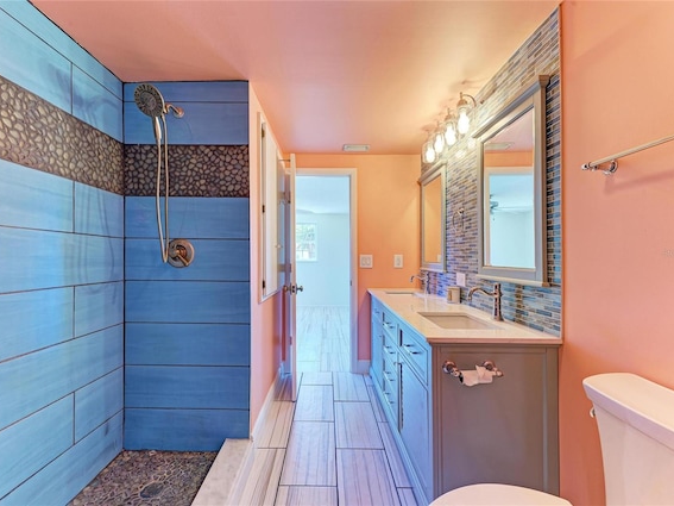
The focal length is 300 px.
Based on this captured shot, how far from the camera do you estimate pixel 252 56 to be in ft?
4.87

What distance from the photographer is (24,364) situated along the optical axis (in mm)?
1063

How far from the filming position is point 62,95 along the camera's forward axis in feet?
4.08

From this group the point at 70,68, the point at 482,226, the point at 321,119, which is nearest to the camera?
the point at 70,68

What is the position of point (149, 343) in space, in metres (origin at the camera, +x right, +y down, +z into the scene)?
(-1.05, 0.51, 1.64)

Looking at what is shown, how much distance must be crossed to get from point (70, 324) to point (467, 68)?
2311 millimetres

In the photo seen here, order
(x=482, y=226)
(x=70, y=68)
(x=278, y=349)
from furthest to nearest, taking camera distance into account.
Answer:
(x=278, y=349) → (x=482, y=226) → (x=70, y=68)

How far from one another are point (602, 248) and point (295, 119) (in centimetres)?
194

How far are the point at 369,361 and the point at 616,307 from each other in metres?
2.25

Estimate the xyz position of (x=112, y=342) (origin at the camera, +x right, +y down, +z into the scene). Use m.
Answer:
(-1.19, 0.47, 1.55)

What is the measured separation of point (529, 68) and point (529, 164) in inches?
17.8

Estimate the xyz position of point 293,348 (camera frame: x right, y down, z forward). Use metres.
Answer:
(-0.37, 0.79, 2.49)

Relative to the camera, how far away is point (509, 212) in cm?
166

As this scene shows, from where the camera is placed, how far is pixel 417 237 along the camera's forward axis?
305cm

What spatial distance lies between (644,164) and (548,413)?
997mm

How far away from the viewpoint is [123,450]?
5.33 feet

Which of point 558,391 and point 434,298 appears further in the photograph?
point 434,298

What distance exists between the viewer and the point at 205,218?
1.65m

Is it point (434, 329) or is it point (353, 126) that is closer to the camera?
point (434, 329)

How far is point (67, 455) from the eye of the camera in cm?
125

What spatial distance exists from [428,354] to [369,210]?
192 centimetres

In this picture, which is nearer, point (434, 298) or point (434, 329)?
point (434, 329)

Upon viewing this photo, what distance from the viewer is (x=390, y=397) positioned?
205 centimetres
